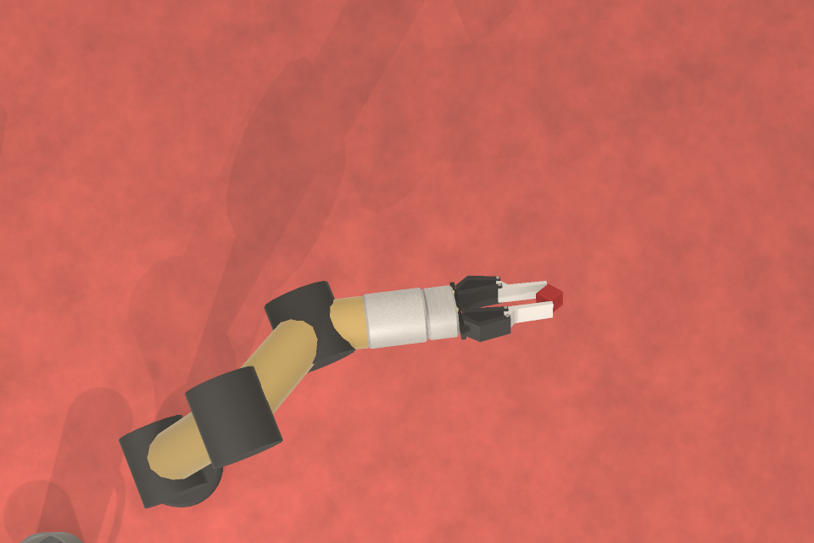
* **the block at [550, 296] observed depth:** 2.0 m
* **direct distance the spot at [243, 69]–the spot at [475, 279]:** 0.5 m
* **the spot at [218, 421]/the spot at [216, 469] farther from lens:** the spot at [216, 469]
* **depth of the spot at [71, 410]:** 2.2 m
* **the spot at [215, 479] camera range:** 2.2 m
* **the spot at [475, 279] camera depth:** 2.0 m
